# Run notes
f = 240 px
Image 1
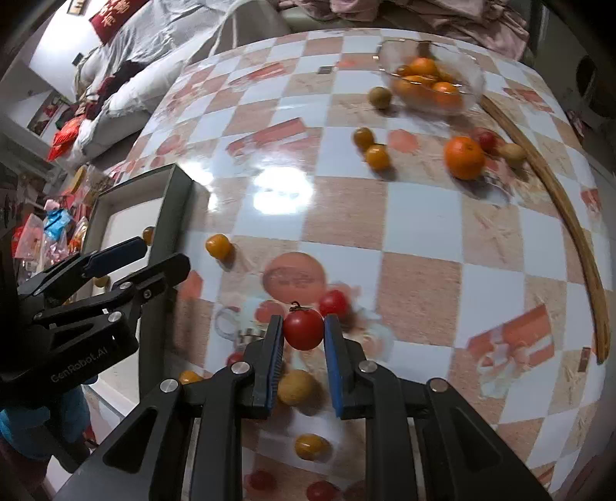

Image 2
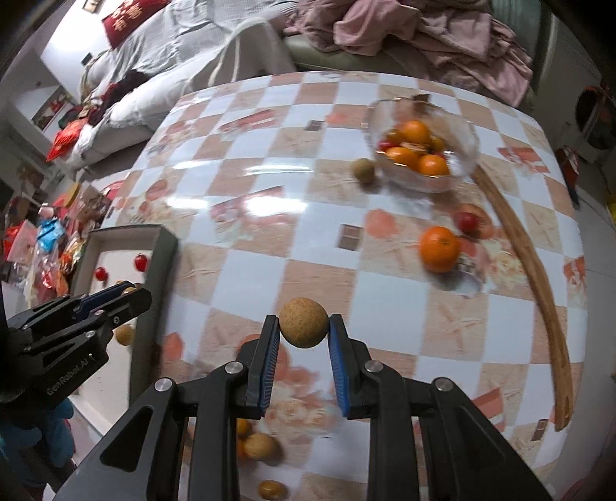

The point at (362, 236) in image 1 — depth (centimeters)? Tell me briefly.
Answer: Somewhere near 18 centimeters.
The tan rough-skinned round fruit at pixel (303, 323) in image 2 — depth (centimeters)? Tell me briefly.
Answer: Looks like 11 centimeters.
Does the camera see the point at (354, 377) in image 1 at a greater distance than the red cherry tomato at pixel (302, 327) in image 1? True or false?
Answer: False.
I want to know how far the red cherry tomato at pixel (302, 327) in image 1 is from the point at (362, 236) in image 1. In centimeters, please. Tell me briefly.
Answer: 10 centimeters or so.
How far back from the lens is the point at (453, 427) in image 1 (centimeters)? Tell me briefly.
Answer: Approximately 4 centimeters.
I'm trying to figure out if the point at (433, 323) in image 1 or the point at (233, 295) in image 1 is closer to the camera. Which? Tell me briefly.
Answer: The point at (433, 323) in image 1 is closer to the camera.
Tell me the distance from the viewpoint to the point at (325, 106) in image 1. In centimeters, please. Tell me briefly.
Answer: Somewhere near 22 centimeters.
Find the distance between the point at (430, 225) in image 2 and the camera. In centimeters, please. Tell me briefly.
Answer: It's 20 centimeters away.
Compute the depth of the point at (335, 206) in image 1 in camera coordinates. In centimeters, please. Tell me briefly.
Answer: About 19 centimeters.
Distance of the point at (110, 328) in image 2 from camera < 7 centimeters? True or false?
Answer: False.
